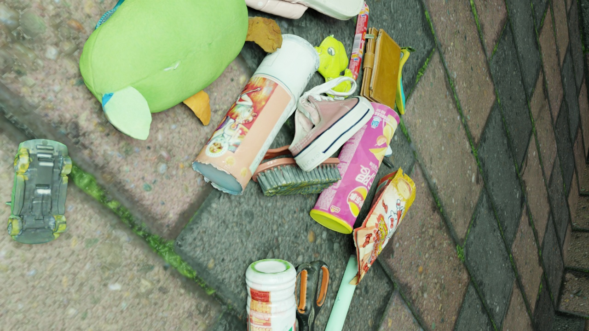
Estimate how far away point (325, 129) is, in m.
0.56
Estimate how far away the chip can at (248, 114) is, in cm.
53.6
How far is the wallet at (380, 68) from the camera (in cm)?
77.4
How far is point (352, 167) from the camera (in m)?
0.65
